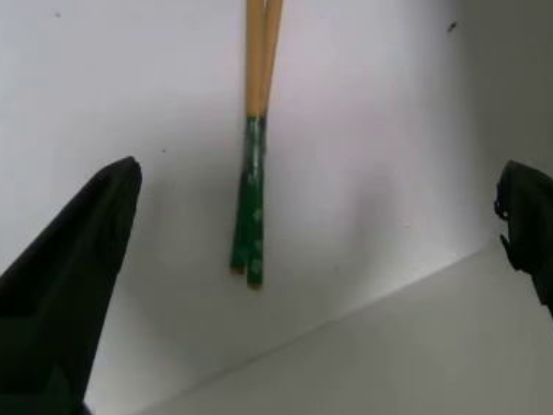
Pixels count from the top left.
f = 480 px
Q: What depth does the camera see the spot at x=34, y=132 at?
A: 18.6 cm
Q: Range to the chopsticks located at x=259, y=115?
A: 20.7 cm
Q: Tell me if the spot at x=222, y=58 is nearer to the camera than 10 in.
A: yes
